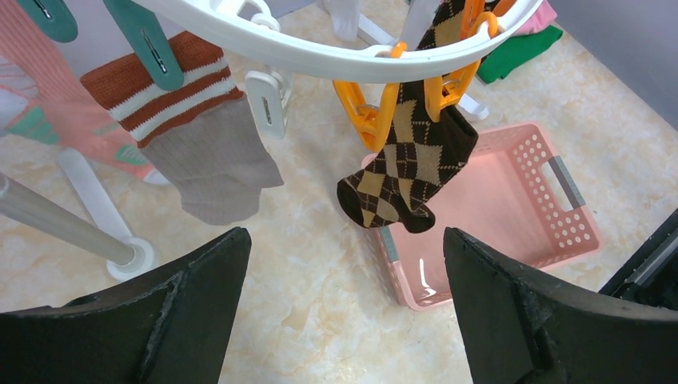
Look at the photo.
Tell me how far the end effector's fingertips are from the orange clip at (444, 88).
4.3 in
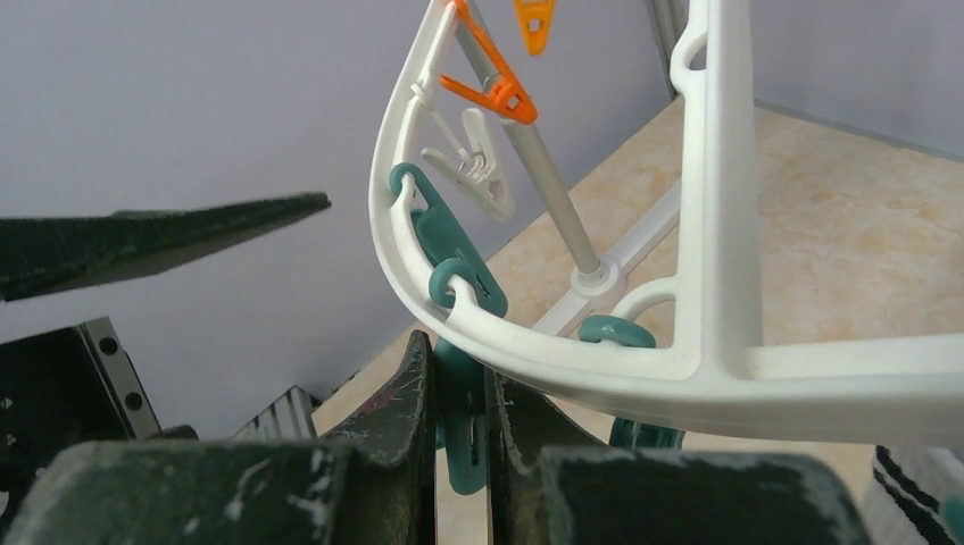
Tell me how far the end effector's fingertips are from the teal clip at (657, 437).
2.5 in
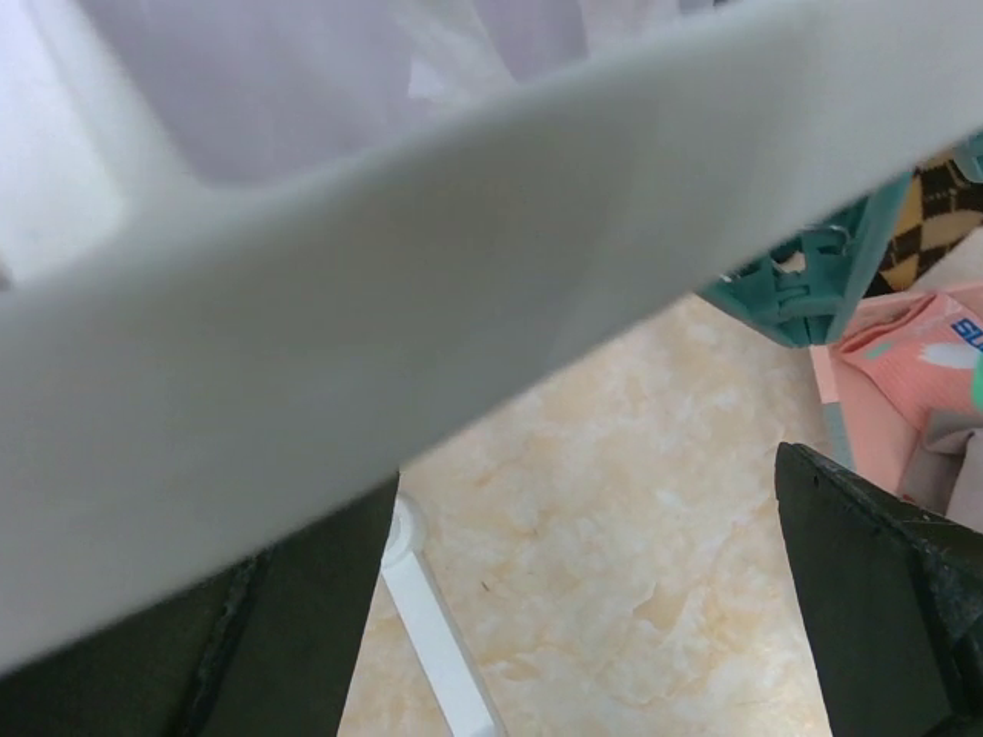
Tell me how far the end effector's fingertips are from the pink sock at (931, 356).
15.5 in
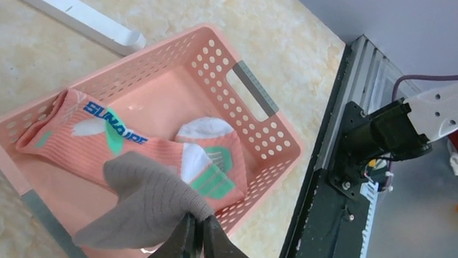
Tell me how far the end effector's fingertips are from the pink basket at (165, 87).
12.0 in
